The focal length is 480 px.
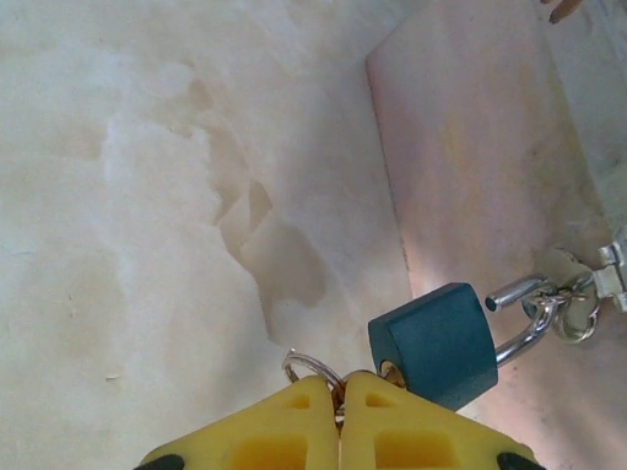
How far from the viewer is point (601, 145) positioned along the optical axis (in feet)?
0.356

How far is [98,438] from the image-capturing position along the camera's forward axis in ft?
0.336

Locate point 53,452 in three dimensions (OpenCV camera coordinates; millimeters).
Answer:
(-51, 43, 98)

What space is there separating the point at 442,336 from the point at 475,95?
0.082 metres

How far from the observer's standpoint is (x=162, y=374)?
114mm

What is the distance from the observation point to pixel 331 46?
0.188 metres

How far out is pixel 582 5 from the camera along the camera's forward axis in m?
0.116

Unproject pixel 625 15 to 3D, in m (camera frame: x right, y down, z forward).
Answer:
(0.084, -0.059, 0.124)

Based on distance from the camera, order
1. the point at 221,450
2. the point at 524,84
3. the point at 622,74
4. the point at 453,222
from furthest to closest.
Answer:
the point at 453,222
the point at 524,84
the point at 622,74
the point at 221,450

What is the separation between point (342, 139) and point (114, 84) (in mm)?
77

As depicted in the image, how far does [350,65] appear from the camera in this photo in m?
0.190

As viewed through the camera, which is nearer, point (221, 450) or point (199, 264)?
point (221, 450)

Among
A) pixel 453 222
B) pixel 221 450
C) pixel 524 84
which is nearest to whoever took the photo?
pixel 221 450

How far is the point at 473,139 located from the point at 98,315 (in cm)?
11.2

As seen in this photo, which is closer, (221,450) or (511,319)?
(221,450)

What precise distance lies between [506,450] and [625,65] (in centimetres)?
9.5

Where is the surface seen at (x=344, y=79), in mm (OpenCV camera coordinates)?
(12, -60, 185)

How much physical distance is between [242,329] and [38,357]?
1.82 inches

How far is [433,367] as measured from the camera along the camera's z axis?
0.095 m

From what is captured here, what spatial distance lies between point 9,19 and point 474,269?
141 mm

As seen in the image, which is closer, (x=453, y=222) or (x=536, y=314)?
(x=536, y=314)

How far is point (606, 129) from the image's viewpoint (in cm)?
10.8

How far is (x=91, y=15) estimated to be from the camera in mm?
135
